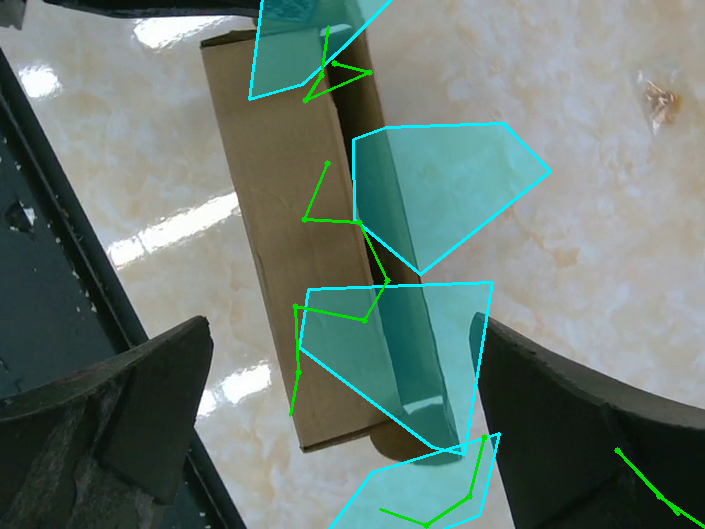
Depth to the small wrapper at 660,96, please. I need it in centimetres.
29.1 cm.

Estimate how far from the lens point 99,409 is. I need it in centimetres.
8.1 cm.

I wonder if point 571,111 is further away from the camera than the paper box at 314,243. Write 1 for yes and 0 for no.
1

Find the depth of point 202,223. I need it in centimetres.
27.0 cm.

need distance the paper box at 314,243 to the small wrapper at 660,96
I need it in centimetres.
27.2 cm.

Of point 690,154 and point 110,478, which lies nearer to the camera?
Point 110,478.

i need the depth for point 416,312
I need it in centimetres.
19.6 cm.

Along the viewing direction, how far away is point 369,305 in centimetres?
18.9 cm.

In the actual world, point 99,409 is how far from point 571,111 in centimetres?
31.2 cm.

